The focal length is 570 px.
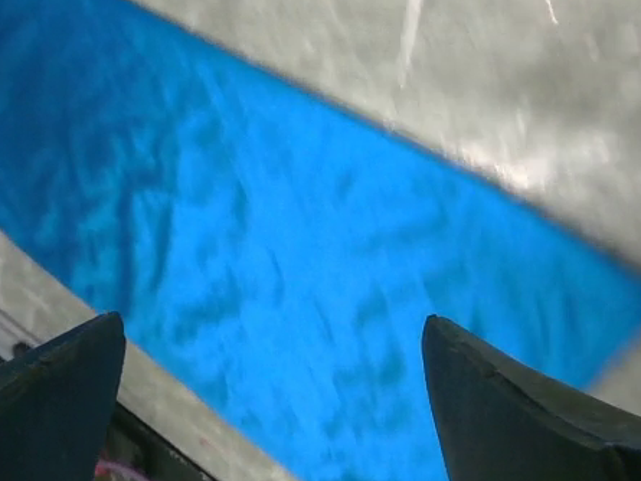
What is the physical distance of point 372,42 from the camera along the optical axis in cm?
24.3

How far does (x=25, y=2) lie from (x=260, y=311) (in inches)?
9.98

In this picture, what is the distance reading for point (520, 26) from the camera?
0.210 meters

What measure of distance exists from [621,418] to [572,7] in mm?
163

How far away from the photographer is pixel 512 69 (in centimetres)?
21.7

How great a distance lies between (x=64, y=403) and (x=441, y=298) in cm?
18.9

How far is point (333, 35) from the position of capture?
252mm

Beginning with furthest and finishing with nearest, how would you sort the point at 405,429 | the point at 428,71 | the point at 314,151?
the point at 405,429 > the point at 314,151 > the point at 428,71

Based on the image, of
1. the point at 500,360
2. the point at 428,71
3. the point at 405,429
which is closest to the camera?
the point at 500,360

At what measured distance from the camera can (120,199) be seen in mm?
376

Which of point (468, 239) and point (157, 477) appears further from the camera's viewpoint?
point (157, 477)

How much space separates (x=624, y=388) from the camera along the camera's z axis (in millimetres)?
232

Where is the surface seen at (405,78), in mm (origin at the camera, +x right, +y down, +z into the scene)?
(35, -67, 241)

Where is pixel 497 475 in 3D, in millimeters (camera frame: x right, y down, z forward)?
(30, 39, 94)

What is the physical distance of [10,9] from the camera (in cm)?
37.3

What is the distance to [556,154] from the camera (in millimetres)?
218

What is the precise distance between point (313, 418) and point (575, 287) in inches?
7.12

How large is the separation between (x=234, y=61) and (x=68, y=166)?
7.10 inches

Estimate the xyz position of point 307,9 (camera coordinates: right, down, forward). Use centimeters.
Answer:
(-0.6, -10.3, 25.5)

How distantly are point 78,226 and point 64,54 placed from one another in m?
0.125

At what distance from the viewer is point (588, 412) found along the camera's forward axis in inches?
3.34

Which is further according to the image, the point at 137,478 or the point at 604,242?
the point at 137,478

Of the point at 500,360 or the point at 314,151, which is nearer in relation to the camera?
the point at 500,360
